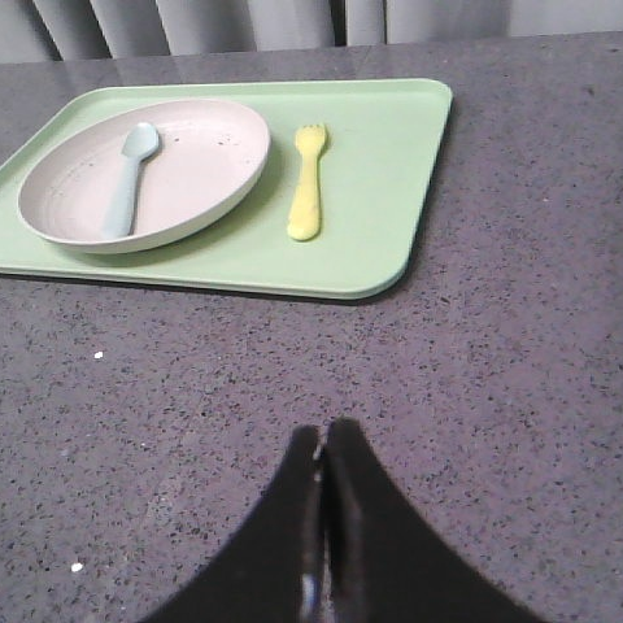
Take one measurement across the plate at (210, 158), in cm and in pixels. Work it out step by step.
Real size: about 19.0 cm
Edges: (21, 220), (269, 137)
Size in pixels = sqrt((269 - 21)^2 + (220 - 137)^2) = 262 px
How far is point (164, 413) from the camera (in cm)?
34.7
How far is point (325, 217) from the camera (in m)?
0.445
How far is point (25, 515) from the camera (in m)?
0.315
